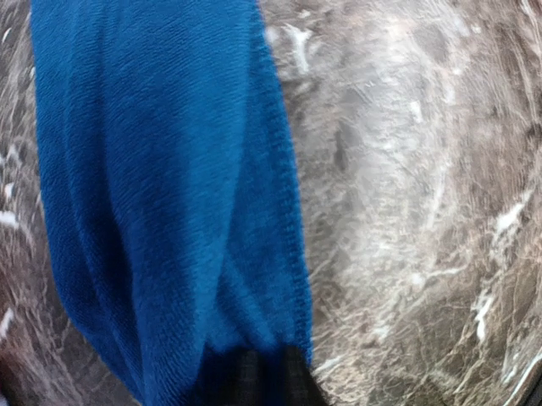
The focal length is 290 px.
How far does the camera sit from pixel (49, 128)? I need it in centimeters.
8.5 centimetres.
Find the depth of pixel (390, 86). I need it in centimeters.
8.7 centimetres.
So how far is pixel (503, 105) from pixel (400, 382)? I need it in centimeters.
13.1 centimetres.
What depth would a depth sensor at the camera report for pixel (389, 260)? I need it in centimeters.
9.8 centimetres.
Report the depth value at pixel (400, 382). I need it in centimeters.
10.8 centimetres.
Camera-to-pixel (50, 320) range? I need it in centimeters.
10.6 centimetres.
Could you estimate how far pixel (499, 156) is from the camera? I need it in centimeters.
9.0 centimetres.
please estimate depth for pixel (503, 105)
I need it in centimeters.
8.6 centimetres.
